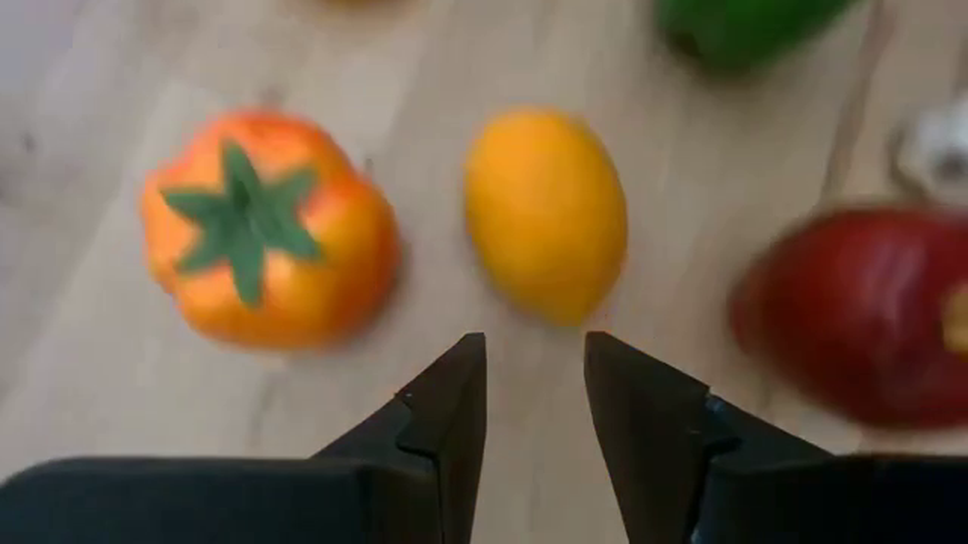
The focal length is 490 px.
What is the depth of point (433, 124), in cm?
20.8
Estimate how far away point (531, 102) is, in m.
0.212
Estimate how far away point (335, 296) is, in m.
0.153
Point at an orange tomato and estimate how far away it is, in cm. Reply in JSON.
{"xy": [274, 247], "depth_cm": 13.9}
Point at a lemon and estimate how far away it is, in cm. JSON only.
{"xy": [542, 188], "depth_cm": 15.3}
